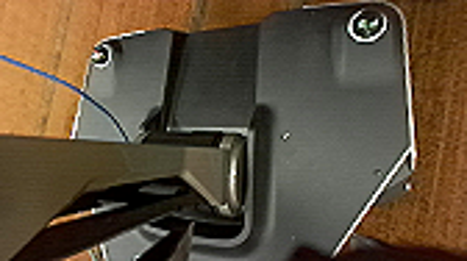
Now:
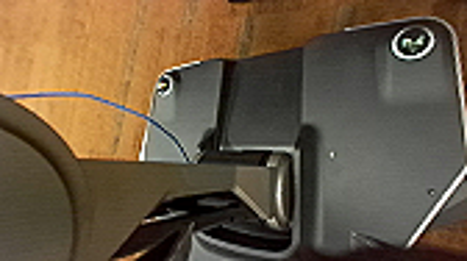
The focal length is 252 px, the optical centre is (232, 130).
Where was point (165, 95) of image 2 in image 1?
[102, 67]
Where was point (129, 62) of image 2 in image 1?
[60, 30]
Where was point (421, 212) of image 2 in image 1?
[368, 191]
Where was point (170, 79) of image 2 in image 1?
[109, 48]
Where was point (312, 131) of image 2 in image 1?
[267, 112]
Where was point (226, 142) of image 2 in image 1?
[174, 123]
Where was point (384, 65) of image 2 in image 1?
[340, 46]
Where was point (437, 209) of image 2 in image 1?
[382, 187]
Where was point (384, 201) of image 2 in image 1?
[335, 182]
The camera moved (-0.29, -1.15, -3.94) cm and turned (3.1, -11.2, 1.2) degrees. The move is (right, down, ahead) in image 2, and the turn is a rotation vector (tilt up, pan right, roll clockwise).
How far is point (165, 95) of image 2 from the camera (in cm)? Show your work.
Match in image 1: (102, 67)
Lens distortion: small
Without the rotation = (102, 67) rotated by (-3.1, 11.2, -1.2) degrees = (159, 87)
Parallax in y = 87 - 95 = -8 px, too small to triangulate
Estimated depth: about 65.6 cm
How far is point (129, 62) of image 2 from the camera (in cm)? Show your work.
Match in image 1: (60, 30)
Lens distortion: small
Without the rotation = (60, 30) rotated by (-3.1, 11.2, -1.2) degrees = (125, 57)
Parallax in y = 57 - 62 = -5 px, too small to triangulate
Estimated depth: about 119.5 cm
